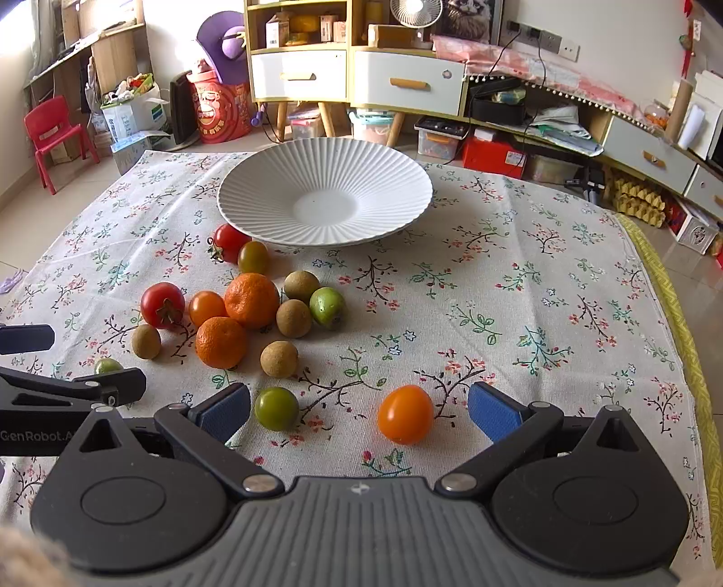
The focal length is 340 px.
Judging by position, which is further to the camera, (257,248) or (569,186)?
(569,186)

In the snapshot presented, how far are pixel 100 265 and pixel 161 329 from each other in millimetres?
148

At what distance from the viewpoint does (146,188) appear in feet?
1.272

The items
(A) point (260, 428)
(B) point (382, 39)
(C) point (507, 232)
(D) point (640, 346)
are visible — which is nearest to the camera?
(A) point (260, 428)

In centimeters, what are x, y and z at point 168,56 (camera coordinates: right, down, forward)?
(-94.6, -125.3, 111.7)

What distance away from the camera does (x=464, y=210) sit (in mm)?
342

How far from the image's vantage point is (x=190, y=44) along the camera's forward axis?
3.498 ft

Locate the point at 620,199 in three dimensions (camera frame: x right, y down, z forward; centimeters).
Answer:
(101.1, -41.8, 95.8)

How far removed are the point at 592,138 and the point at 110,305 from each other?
1.325 m

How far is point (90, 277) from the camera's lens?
0.280m

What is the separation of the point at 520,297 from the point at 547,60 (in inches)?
45.66

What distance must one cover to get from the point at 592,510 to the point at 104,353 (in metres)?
0.315

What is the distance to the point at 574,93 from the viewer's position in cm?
75.4

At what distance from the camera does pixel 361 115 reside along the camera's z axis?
106.6 cm

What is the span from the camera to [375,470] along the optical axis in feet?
0.573

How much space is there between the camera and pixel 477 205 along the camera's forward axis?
0.348 meters

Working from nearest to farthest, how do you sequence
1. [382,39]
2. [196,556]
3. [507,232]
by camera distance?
[196,556]
[507,232]
[382,39]

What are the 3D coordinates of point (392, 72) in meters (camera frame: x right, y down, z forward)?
(0.109, -0.747, 0.880)

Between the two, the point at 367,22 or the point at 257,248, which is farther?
the point at 367,22

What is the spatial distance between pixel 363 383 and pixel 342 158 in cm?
26.7

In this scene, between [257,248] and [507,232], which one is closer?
[257,248]

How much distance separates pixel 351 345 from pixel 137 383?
140mm

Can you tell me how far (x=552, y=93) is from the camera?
81.2 centimetres
